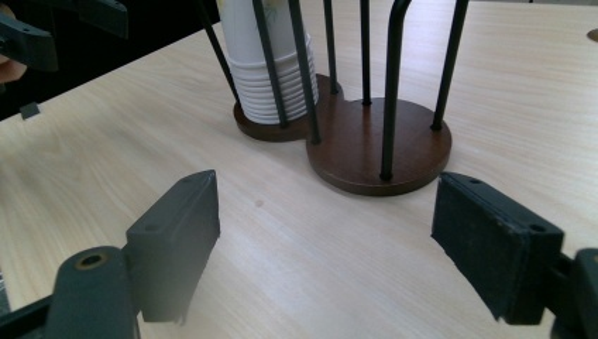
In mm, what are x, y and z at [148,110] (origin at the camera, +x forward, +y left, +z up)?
(352, 172, 68)

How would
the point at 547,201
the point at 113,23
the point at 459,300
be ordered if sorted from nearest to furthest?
the point at 459,300
the point at 547,201
the point at 113,23

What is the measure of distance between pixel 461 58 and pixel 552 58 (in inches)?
3.04

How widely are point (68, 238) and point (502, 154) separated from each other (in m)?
0.318

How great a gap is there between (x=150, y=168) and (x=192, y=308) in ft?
0.482

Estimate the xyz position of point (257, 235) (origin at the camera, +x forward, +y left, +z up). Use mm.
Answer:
(197, 26, -42)

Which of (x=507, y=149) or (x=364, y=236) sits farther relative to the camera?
(x=507, y=149)

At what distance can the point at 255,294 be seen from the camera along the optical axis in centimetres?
16.8

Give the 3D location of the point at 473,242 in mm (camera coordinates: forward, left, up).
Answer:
(80, -46, -19)

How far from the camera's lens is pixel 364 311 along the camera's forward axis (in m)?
0.152

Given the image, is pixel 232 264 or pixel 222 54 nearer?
pixel 232 264

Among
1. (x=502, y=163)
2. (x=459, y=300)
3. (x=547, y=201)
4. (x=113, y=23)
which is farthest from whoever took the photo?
(x=113, y=23)

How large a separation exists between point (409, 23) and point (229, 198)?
35.2cm

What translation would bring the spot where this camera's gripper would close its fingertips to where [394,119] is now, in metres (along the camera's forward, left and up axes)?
(0.053, -0.043, 0.036)

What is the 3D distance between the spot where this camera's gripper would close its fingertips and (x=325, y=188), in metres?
0.105

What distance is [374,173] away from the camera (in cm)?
20.5

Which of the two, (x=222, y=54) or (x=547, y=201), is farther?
(x=222, y=54)

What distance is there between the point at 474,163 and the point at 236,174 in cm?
17.5

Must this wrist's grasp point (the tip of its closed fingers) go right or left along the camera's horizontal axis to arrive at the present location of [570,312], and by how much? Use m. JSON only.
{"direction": "right", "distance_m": 0.045}

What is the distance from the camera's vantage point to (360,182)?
0.201 metres

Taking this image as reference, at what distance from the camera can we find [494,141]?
22.2cm

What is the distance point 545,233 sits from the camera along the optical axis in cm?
6.4

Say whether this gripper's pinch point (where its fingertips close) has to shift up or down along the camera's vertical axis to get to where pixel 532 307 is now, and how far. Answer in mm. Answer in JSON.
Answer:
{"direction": "down", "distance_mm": 22}

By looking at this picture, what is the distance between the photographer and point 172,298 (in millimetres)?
69

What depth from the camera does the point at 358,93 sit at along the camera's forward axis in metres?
0.302

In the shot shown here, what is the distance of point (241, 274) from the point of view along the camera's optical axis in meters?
0.178
